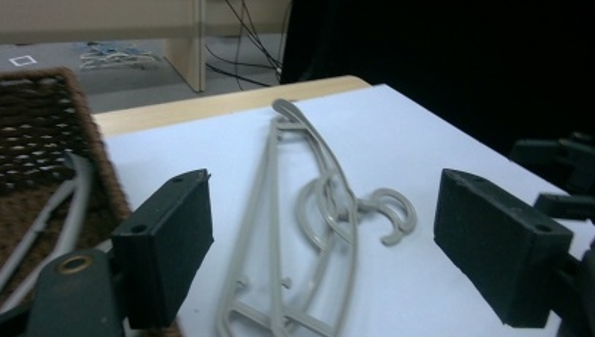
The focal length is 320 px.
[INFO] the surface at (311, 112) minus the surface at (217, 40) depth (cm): -186.3
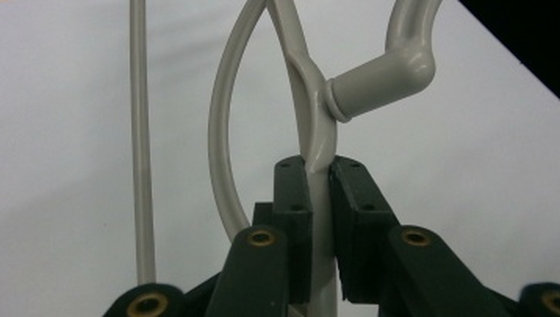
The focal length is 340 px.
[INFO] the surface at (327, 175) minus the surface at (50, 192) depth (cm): -9.3
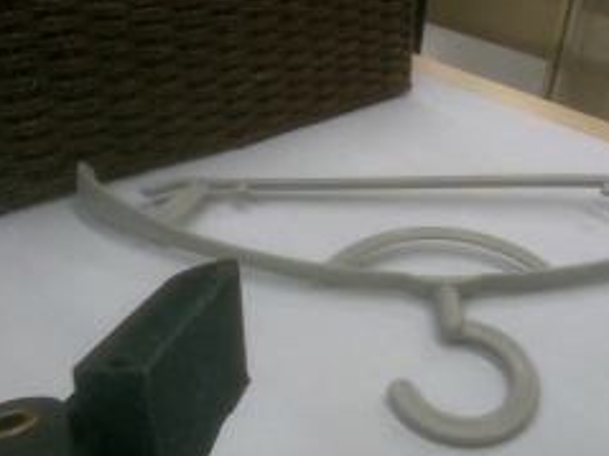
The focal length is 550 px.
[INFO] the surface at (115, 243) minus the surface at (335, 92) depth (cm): -12.9
